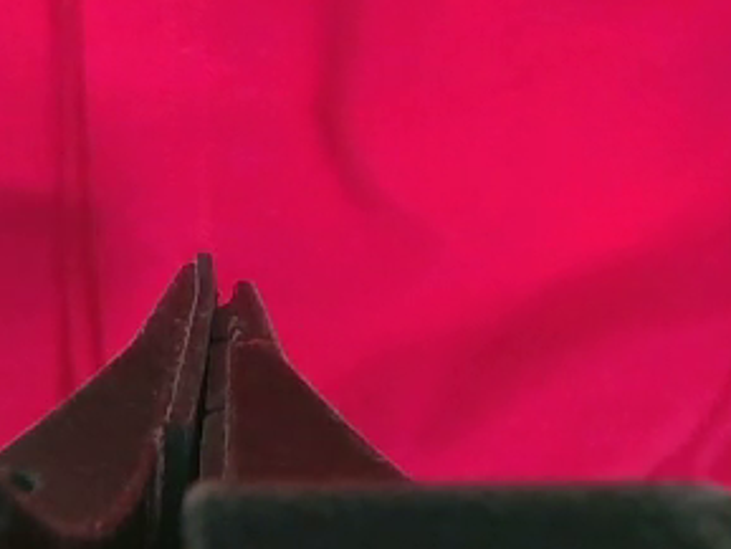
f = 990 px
From the camera, how far is pixel (208, 110)? Tell me briefly. It's about 6.8 inches away.
Which sits further from the lens, pixel (236, 16) or pixel (593, 44)? Tell me briefly. Pixel (593, 44) sits farther back.
Calculate the distance from pixel (208, 110) to pixel (236, 16). Tell me briefly. Straight line: 0.7 inches.
I'm trying to tell which is farther from the camera, pixel (653, 46) or pixel (190, 140). Tell me briefly. The farther one is pixel (653, 46).
Can you tell if pixel (1, 107) is more than 4 inches away from the camera? Write 1 for yes and 0 for no. 1
Depth estimate for pixel (180, 266), please. Tell me briefly. Its depth is about 7.0 inches.
Measure how far pixel (180, 266) and pixel (1, 107) are from each other. Tell me briefly. Estimated: 1.7 inches.
